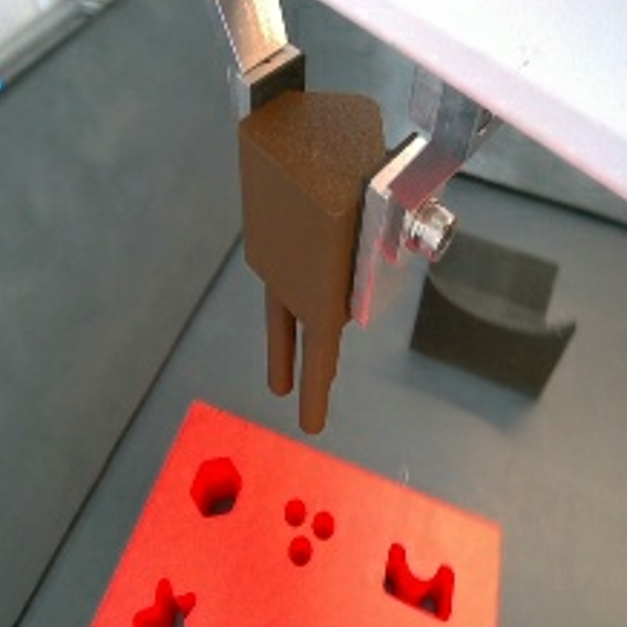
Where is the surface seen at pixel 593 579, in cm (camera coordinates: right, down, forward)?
(20.6, 14.7, 33.5)

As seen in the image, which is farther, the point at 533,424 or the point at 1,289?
the point at 533,424

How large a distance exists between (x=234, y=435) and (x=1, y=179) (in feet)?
0.779

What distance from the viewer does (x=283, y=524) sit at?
0.979 feet

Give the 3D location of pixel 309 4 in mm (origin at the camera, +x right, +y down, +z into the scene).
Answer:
(-6, -312, 613)

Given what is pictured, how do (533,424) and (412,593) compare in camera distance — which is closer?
(412,593)

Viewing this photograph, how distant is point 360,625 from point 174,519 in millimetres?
132

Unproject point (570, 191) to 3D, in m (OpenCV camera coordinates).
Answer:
(0.302, -0.107, 0.545)

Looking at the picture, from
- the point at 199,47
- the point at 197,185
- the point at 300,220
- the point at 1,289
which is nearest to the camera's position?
the point at 300,220

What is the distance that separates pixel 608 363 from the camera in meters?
0.437

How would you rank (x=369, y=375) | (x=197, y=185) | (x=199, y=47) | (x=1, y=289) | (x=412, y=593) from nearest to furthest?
(x=412, y=593)
(x=1, y=289)
(x=369, y=375)
(x=197, y=185)
(x=199, y=47)

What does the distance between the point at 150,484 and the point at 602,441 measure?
0.384 m

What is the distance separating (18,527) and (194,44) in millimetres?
400

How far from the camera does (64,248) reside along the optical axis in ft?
1.204

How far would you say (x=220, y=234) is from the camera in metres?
0.489

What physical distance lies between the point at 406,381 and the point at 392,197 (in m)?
0.331

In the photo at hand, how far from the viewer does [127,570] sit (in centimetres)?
27.9

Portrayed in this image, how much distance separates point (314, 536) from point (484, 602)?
11.1cm

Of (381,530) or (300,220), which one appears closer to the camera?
(300,220)

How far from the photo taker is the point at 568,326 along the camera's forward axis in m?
0.365

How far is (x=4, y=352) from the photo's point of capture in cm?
32.2

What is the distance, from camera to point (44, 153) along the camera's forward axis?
367mm

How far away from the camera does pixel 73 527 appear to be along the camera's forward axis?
0.340 metres
